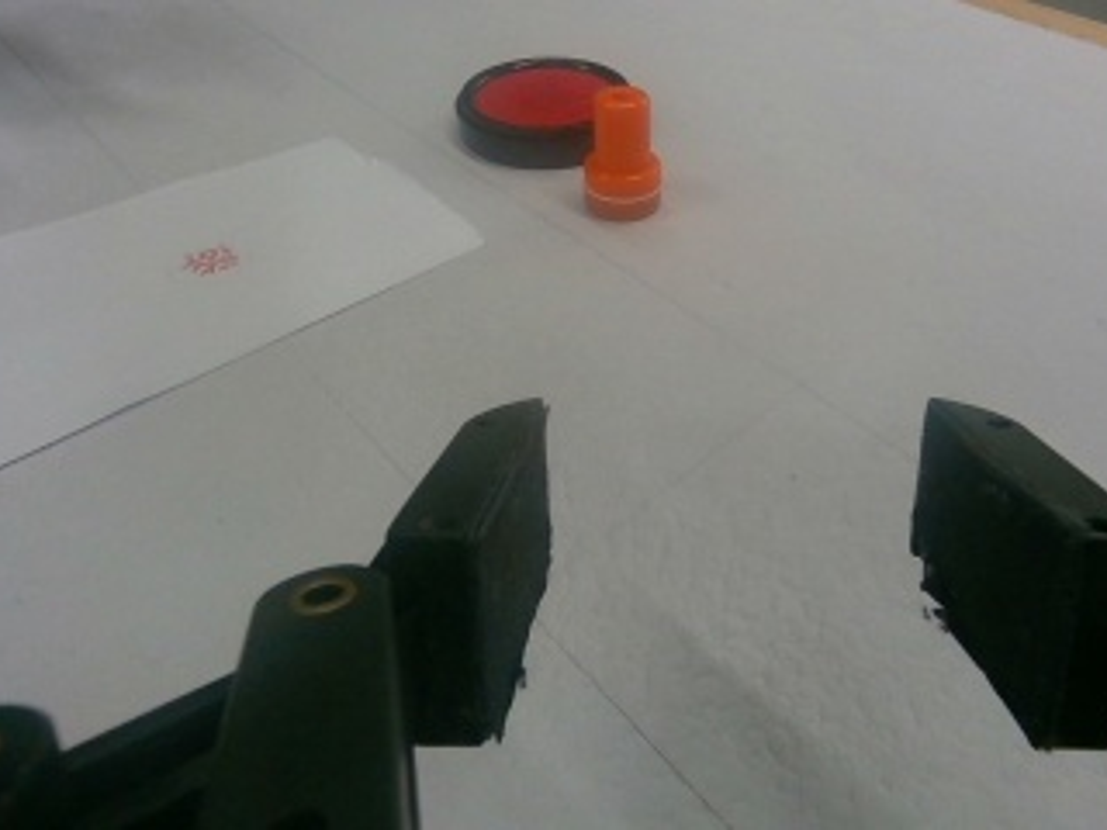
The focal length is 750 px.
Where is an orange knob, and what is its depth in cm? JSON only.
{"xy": [624, 167], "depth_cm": 24.0}
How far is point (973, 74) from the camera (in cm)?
34.0
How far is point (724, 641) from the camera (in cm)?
15.0
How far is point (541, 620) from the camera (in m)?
0.152
